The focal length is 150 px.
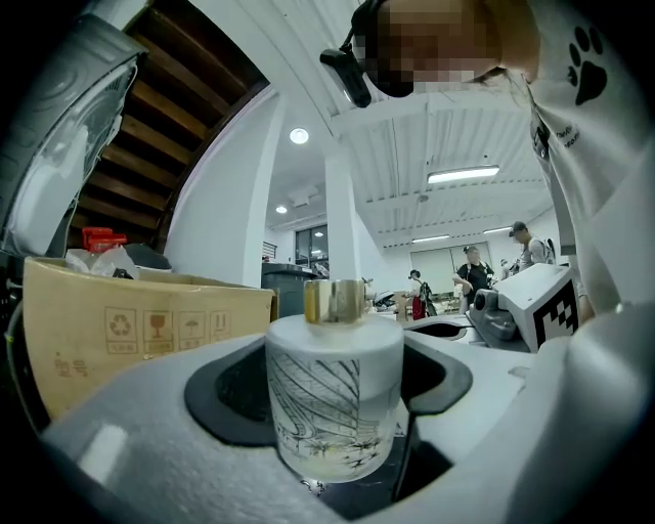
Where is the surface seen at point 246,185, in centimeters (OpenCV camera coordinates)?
(-41.9, -36.9, 67.2)

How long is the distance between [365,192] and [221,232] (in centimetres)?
259.1

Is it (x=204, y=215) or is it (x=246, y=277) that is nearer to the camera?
(x=246, y=277)

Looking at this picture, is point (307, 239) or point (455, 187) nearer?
point (455, 187)

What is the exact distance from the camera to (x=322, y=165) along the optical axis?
4.42 metres

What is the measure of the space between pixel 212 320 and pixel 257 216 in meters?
0.52

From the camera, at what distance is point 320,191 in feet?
18.99

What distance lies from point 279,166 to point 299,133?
1380mm

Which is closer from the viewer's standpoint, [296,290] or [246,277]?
[246,277]

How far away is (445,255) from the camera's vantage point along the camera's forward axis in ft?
15.71

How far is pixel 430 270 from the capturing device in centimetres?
495.0

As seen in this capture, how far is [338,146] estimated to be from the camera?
4.752ft

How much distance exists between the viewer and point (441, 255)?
191.28 inches

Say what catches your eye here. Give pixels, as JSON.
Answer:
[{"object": "cardboard box", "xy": [143, 329]}]

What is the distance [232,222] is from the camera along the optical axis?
65.2 cm

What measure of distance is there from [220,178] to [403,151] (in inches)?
84.80

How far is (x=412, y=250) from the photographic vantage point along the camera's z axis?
5240 mm

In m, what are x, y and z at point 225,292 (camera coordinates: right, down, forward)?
(-0.211, 0.066, 0.274)
